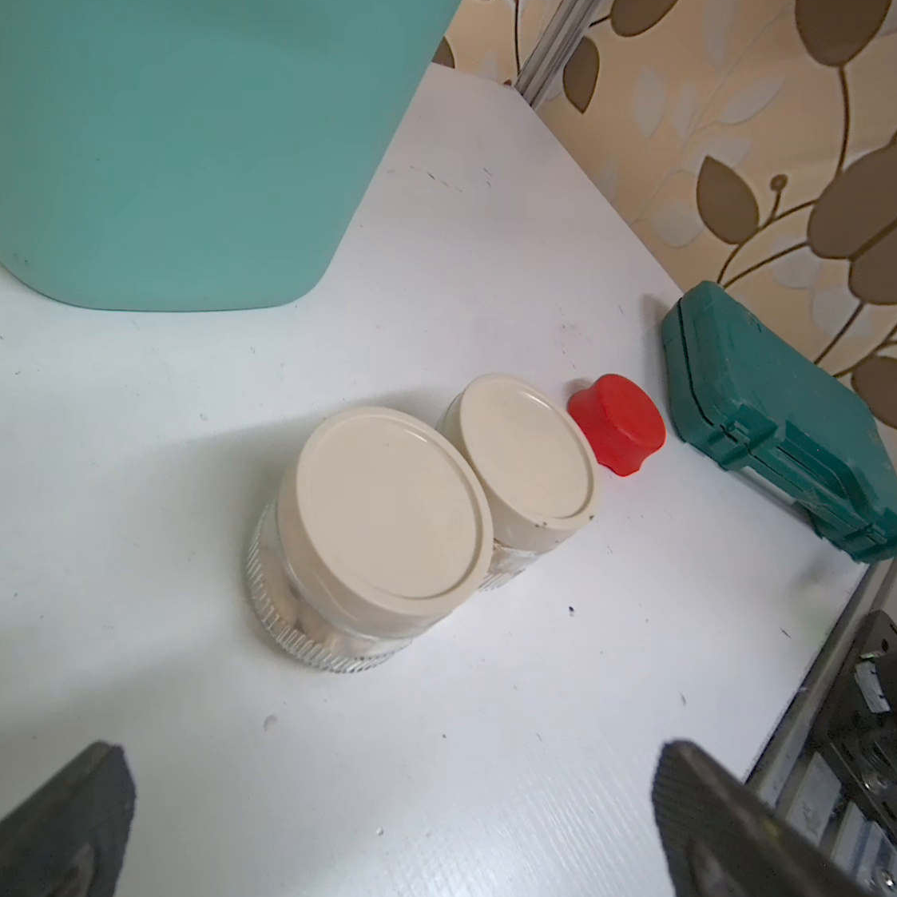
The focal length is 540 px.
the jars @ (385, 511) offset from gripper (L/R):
Left: 0.3 cm.
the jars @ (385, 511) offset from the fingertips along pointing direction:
10.0 cm.
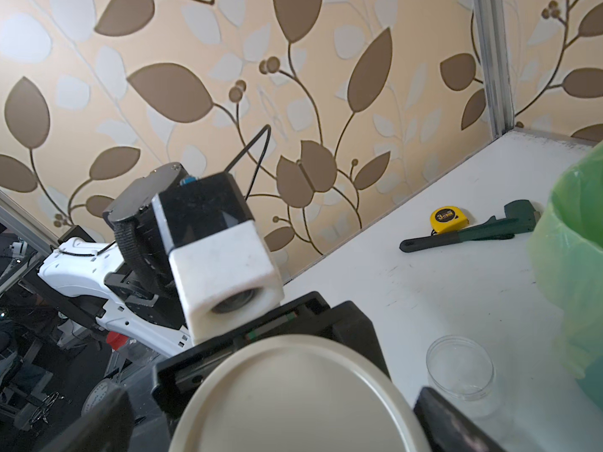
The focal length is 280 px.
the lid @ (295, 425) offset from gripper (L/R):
Right: 0.8 cm.
